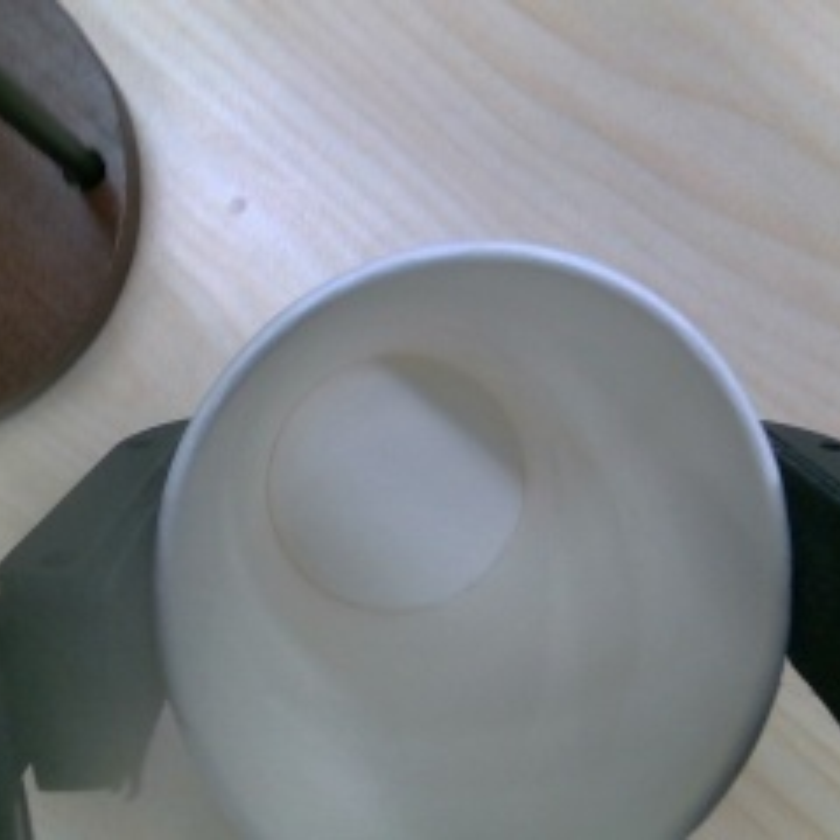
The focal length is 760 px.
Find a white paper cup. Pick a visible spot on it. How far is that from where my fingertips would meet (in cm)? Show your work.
Where the fingertips would meet: at (464, 463), depth: about 11.2 cm
White paper cup: at (470, 575), depth: about 16.1 cm
Forward = object depth - fingertip depth = 16.1 - 11.2 = 4.9 cm
Right of the fingertips: about 0.5 cm
Down from the fingertips: about 2.7 cm
Distance = sqrt(forward^2 + right^2 + down^2) = sqrt(4.9^2 + 0.5^2 + 2.7^2) = 5.6 cm
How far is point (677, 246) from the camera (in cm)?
16.7
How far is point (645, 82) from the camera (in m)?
0.167
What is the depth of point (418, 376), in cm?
16.0
